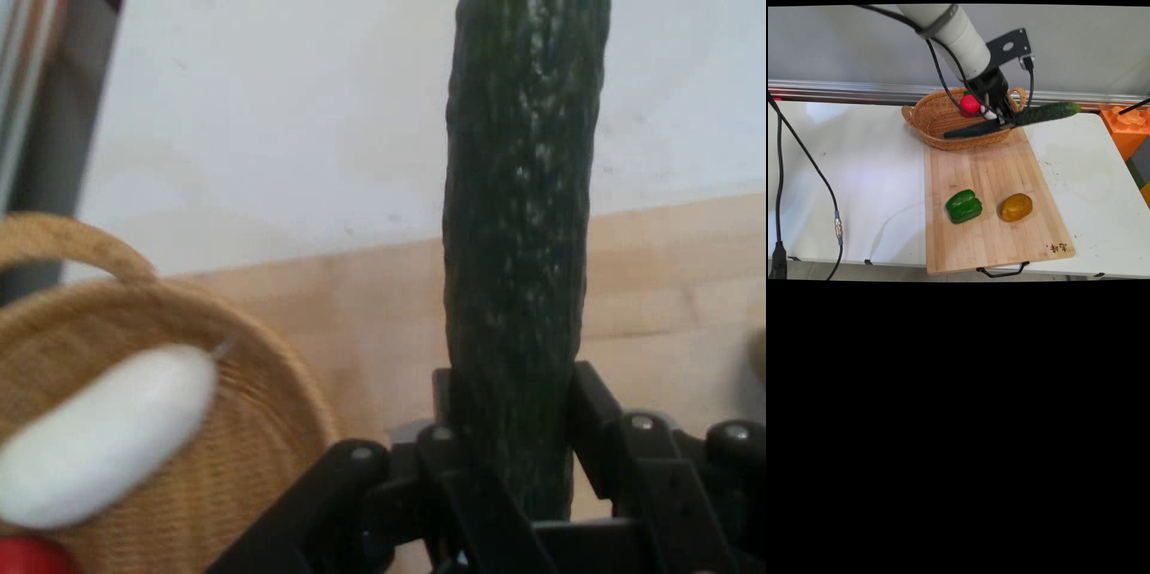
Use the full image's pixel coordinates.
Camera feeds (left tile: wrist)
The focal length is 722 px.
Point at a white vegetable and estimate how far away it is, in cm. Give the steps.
Pixel: (102, 437)
Edge pixels: (76, 393), (137, 484)
Size in pixels = √((137 − 76)² + (484 − 393)²) = 110 px
True size ≈ 5.6 cm
Depth = focal length × true size ÷ size in pixels = 722 × 5.6 ÷ 110 = 36.8 cm
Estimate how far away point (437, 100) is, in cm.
45.3
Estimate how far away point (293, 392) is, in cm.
35.9
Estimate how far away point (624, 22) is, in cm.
43.9
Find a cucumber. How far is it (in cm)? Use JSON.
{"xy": [520, 239], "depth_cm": 15.2}
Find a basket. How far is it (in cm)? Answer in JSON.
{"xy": [227, 479], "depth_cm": 39.3}
